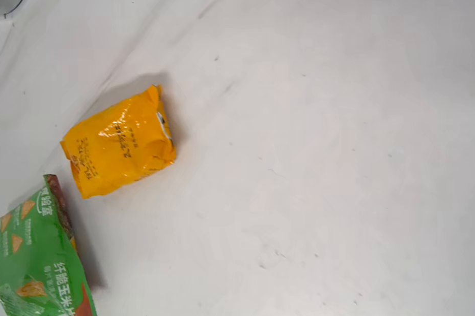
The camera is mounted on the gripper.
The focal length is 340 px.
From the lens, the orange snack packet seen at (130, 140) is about 25.4 cm away.
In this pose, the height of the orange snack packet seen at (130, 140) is 3.4 cm.
